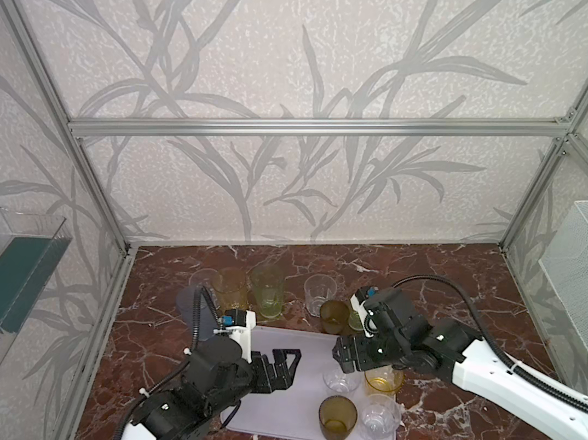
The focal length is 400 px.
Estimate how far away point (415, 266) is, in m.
1.195
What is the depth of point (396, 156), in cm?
106.1
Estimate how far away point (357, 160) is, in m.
1.073
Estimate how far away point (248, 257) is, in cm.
121.0
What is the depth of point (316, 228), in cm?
124.4
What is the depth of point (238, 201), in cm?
116.9
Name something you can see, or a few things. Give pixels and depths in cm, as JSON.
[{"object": "clear cup behind blue", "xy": [212, 278], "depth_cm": 105.0}, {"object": "tall green plastic cup", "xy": [270, 306], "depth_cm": 101.4}]
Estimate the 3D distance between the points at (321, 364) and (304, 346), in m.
0.133
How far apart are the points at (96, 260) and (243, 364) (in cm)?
77.2
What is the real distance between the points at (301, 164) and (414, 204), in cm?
35.9
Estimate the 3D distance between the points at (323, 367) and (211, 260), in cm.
52.0
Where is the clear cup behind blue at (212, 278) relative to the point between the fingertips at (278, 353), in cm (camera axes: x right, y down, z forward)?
-18.7, -14.5, 28.5
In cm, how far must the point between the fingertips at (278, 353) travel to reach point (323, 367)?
15.7
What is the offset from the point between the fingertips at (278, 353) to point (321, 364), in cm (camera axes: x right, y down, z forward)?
8.8, 4.6, 12.2
